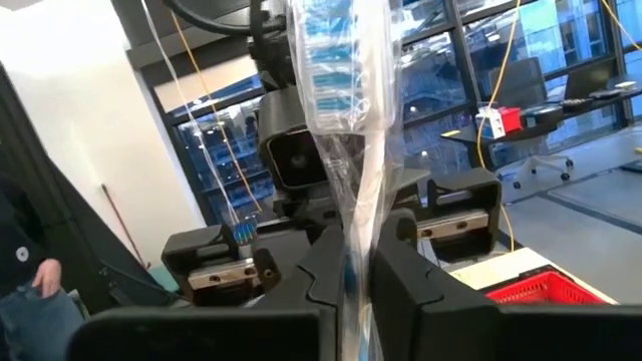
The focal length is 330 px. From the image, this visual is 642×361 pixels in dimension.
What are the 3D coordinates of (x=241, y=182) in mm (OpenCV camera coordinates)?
(-965, 16, 3670)

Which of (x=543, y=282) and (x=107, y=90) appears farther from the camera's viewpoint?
(x=107, y=90)

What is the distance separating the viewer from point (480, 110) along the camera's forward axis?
2124 millimetres

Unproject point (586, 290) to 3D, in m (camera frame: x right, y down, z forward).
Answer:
(0.381, 0.161, 0.471)

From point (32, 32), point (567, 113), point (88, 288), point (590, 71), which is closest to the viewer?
point (88, 288)

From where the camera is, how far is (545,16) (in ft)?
11.023

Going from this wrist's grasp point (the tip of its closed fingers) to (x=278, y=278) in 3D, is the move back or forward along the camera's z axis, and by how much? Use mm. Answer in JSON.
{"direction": "forward", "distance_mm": 57}

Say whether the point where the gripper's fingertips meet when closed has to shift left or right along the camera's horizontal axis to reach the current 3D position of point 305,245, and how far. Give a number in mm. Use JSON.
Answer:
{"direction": "left", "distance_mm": 21}

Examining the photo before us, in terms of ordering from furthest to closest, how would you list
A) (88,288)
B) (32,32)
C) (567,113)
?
(32,32), (567,113), (88,288)

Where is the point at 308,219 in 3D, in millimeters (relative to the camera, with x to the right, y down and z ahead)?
(-10, 22, 184)

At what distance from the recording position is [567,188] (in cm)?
278.6

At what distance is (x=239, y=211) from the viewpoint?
3.711m

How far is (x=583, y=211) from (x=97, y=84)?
448.1 cm

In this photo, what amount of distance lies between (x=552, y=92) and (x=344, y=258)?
4.294 m

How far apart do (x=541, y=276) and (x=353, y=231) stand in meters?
0.570

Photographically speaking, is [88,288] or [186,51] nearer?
[88,288]

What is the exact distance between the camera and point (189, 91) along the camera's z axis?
3.489m

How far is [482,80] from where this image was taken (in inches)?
135.70

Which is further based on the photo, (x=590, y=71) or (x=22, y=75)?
(x=22, y=75)

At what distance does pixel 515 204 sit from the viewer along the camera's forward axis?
9.258 ft

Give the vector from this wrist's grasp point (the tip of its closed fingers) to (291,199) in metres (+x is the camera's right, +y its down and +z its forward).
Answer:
(-0.031, -0.008, 0.080)

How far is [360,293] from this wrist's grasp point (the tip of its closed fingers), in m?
0.022

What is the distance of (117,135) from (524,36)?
4.382 meters

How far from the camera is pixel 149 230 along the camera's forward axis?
137.59 inches

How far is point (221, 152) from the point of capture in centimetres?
360.8

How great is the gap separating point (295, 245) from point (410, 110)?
3616 mm

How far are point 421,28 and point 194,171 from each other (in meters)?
2.919
